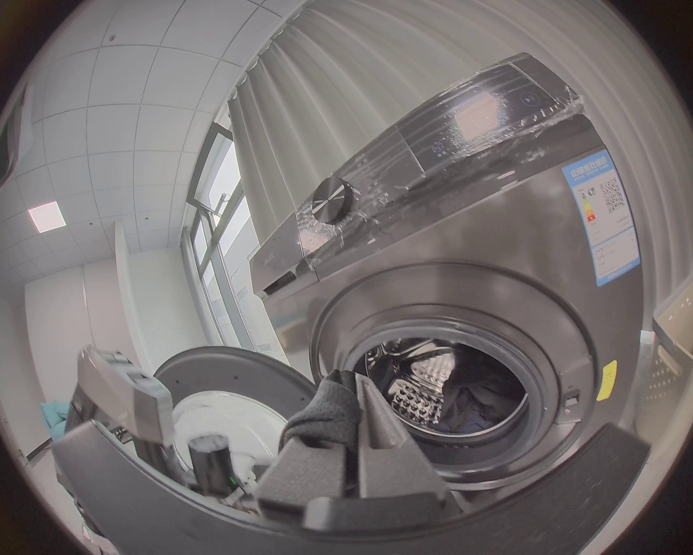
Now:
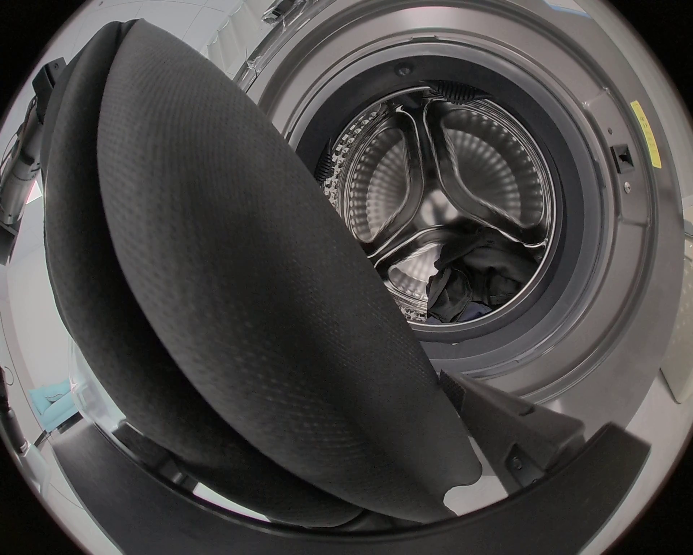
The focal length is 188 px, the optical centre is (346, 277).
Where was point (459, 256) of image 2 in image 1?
[466, 385]
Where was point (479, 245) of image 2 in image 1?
[480, 384]
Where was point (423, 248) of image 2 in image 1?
[442, 356]
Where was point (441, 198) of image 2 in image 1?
hidden
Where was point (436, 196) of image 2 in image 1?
hidden
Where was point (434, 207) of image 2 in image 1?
hidden
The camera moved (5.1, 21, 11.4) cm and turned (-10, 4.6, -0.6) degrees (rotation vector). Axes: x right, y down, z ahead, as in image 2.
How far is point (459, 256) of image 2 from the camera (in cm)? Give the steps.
Match in image 1: (466, 385)
Lens distortion: too large to triangulate
Depth by eye ≈ 26.5 cm
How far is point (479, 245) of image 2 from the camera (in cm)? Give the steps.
Match in image 1: (480, 384)
Lens distortion: too large to triangulate
Depth by eye ≈ 23.5 cm
